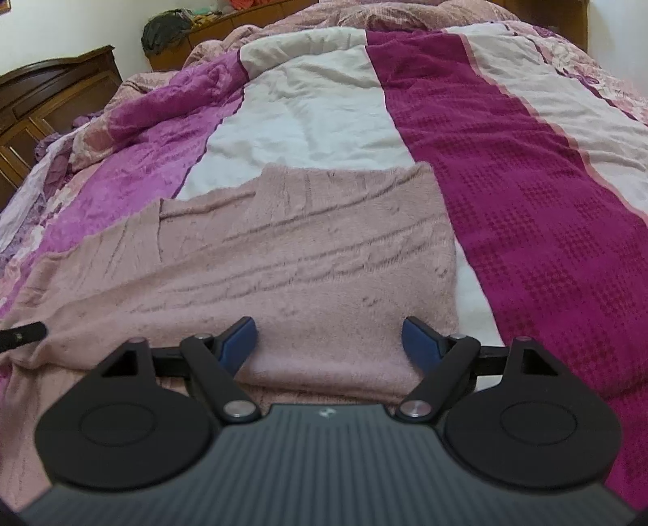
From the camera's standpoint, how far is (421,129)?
1.024 feet

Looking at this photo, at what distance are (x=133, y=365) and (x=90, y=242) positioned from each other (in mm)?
339

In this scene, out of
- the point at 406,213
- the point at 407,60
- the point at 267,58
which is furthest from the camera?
the point at 267,58

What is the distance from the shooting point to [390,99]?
40.5cm

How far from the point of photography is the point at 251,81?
578 mm

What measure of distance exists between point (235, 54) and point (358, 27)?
298 millimetres

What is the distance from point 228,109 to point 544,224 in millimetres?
587

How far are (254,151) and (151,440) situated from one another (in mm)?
355

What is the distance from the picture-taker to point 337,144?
324mm

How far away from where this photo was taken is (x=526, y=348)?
2.87 inches

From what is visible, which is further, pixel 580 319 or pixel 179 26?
pixel 179 26

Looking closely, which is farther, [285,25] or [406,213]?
[285,25]

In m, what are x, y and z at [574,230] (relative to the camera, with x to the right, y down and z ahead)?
(0.183, -0.014, 0.169)

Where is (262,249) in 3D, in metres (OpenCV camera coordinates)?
(-0.049, 0.000, 0.221)

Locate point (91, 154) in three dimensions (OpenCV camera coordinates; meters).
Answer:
(-0.664, -0.267, 0.617)

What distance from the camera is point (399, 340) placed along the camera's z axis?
5.80 inches

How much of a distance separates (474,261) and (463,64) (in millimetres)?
428

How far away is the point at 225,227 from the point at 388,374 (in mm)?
194

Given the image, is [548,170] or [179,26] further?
[179,26]

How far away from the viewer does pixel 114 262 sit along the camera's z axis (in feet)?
0.88

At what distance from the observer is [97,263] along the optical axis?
27.4 centimetres

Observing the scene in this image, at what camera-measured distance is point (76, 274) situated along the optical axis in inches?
10.53

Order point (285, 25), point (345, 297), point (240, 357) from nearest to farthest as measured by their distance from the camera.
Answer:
point (240, 357), point (345, 297), point (285, 25)
